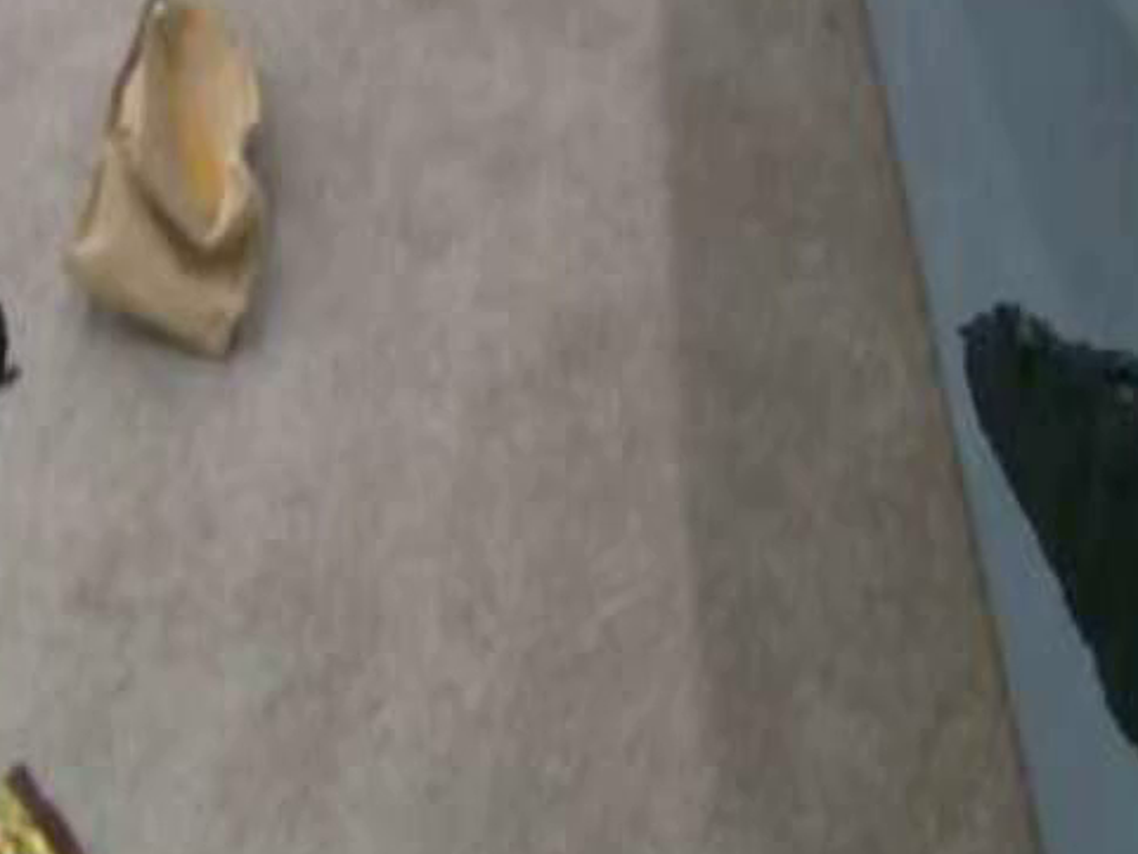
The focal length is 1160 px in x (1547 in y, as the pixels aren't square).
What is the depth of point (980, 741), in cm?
39.4
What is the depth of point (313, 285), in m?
0.551
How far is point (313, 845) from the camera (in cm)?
38.5
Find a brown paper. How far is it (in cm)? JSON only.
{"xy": [162, 251], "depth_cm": 50.9}
